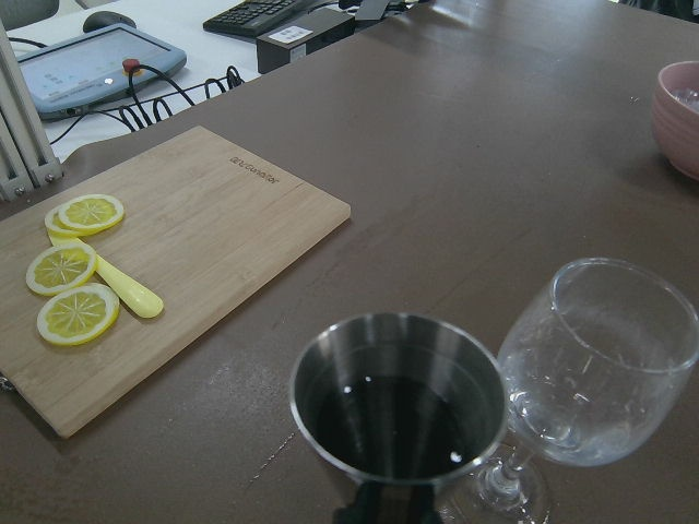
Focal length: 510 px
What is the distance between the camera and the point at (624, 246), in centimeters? Estimated at 54.0 cm.
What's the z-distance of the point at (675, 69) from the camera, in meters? Approximately 0.659 m.
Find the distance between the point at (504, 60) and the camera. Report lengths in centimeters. Somewhere near 86.5 cm.
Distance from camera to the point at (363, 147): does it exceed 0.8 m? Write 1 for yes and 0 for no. 0
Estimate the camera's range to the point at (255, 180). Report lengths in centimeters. Around 55.3 cm.
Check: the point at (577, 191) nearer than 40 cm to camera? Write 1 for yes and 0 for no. 0
